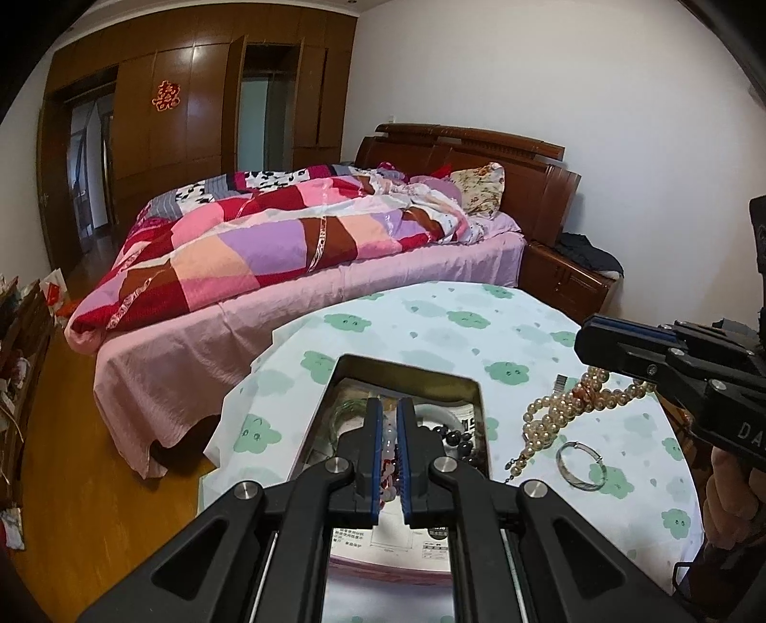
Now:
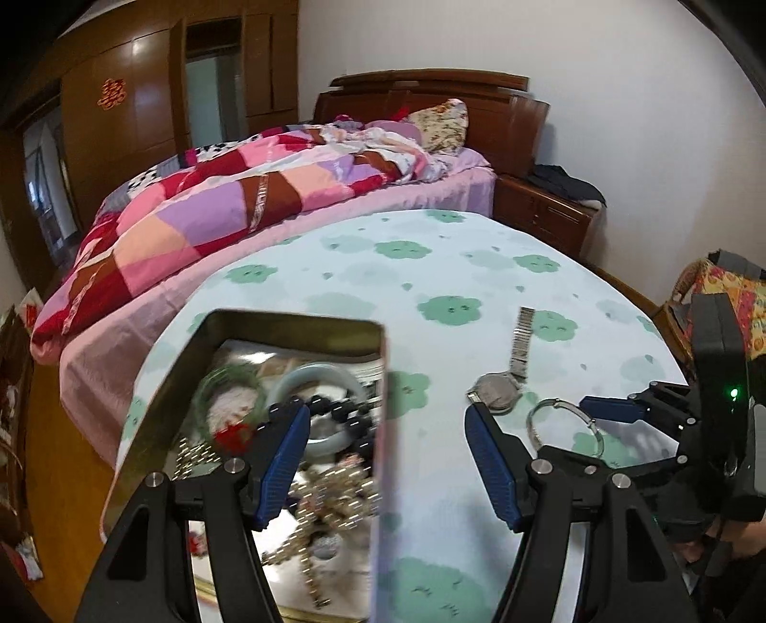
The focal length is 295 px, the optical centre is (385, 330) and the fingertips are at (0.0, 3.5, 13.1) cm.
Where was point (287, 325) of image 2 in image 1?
[396, 373]
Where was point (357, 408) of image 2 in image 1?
[462, 437]
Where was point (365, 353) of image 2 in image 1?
[455, 400]
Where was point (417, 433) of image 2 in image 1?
[494, 457]
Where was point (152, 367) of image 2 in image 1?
[267, 391]
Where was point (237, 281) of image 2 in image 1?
[337, 327]
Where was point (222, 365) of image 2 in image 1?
[344, 398]
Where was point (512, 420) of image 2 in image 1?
[548, 452]
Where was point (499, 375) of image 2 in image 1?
[541, 422]
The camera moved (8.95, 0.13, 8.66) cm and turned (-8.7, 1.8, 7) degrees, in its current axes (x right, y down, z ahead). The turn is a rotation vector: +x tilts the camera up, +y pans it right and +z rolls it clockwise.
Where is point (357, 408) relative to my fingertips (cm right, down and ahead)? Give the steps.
Match in image 1: (462, 437)
Lens distortion: too large to triangulate
Depth by eye ~ 17.8 cm
Right of the camera ~ -1.8 cm
Down from the camera ~ 4.9 cm
From the fingertips = (right, down, depth) - fingertips = (-1.8, 4.9, 17.8) - (0.0, 3.5, 13.1) = (-1.8, 1.4, 4.7) cm
Between the fingers? no
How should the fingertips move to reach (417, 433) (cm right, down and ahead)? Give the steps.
Match in image 1: (494, 457)
Lens distortion: too large to triangulate
Depth by eye ~ 19.5 cm
Right of the camera ~ 2.2 cm
Down from the camera ~ 7.2 cm
From the fingertips = (right, down, depth) - fingertips = (2.2, 7.2, 19.5) - (0.0, 3.5, 13.1) = (2.2, 3.7, 6.4) cm
Between the fingers? no
